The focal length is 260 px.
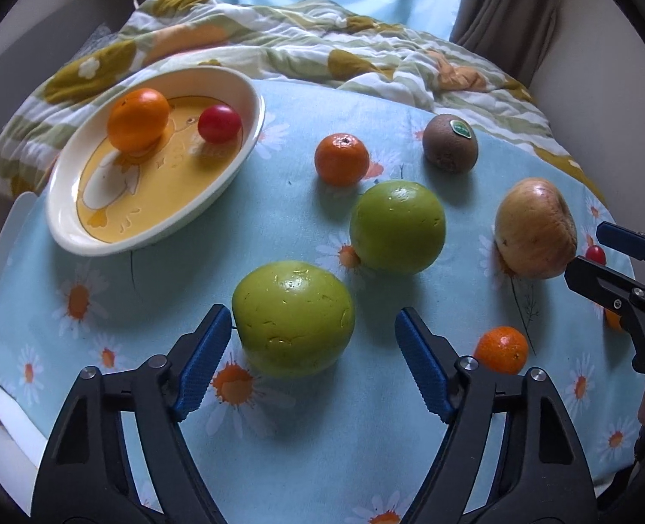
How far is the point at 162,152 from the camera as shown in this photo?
0.571ft

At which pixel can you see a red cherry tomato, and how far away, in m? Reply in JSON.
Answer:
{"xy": [219, 123], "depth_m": 0.160}

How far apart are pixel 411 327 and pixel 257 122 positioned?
149 millimetres

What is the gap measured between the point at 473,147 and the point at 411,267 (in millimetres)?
123

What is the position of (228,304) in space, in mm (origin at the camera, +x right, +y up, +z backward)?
(-54, -25, -145)

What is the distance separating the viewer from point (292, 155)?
7.43 inches

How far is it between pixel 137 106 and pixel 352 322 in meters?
0.210

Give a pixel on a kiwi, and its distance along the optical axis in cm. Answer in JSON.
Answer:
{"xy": [450, 143], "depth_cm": 16.9}

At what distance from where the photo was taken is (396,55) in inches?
23.49

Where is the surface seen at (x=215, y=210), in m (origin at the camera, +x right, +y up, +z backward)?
(-0.072, 0.034, -0.166)

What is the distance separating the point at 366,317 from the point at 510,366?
9.3 centimetres

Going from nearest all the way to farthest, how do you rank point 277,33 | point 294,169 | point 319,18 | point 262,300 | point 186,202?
point 262,300 → point 186,202 → point 294,169 → point 277,33 → point 319,18

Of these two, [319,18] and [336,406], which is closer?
[336,406]

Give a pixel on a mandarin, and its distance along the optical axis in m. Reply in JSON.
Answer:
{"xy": [340, 159], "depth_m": 0.156}

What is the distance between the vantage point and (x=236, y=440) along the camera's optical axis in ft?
0.381

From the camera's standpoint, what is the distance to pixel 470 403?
56 mm

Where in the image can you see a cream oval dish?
[63, 218]

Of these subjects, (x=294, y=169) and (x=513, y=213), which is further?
(x=294, y=169)

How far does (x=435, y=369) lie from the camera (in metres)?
0.074

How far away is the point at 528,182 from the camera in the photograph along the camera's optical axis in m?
0.135

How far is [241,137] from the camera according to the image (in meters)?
0.178
